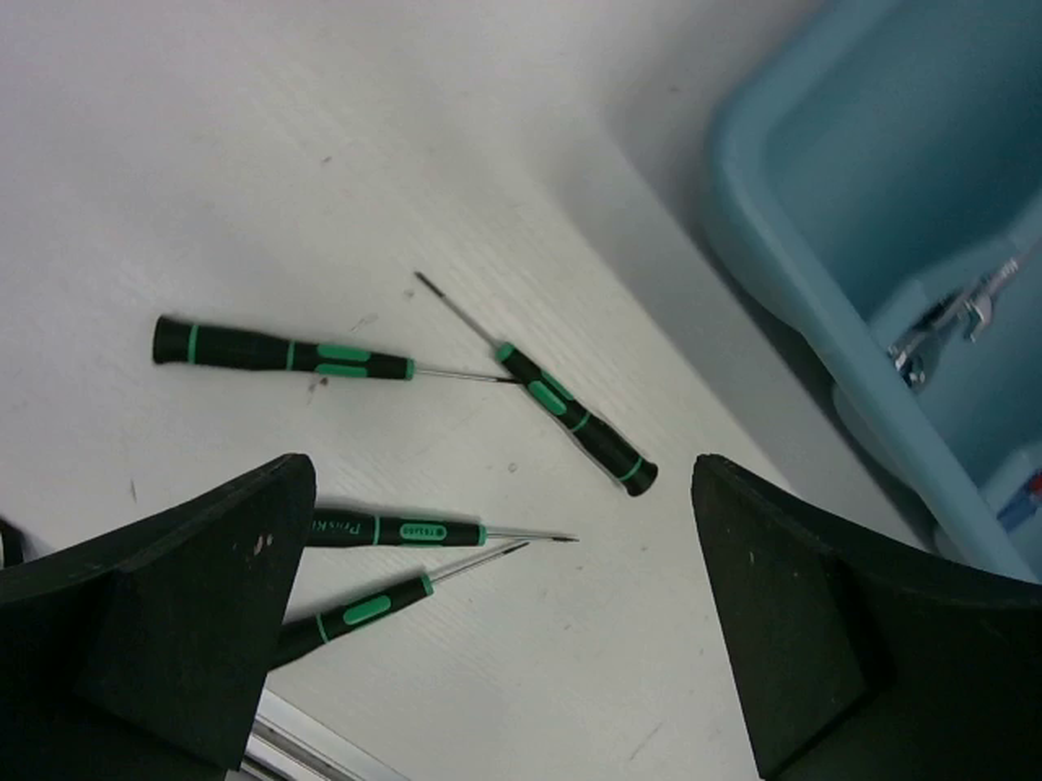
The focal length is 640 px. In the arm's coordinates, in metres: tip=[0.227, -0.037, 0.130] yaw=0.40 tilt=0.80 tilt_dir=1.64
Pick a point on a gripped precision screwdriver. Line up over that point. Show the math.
Gripped precision screwdriver: at (302, 635)
Going straight down, the gripper lands at: (416, 395)
Error right in the image ≈ -0.054 m
Error up in the image ≈ -0.100 m
Image right, in the arm's axes = (cos(yaw), sin(yaw)) = (cos(0.40), sin(0.40)) = (0.921, 0.389)
Image up, in the arm's axes = (-sin(yaw), cos(yaw)) = (-0.389, 0.921)
Move = error right * image right + error up * image up = -0.054 * (0.921, 0.389) + (-0.100) * (-0.389, 0.921) = (-0.011, -0.113) m
New position = tip + move = (0.227, -0.037) + (-0.011, -0.113) = (0.216, -0.150) m
Distance to move = sqrt((-0.011)^2 + (-0.113)^2) = 0.114 m
Lined up before moving (within 0.02 m)? 0.114 >= 0.02, so no
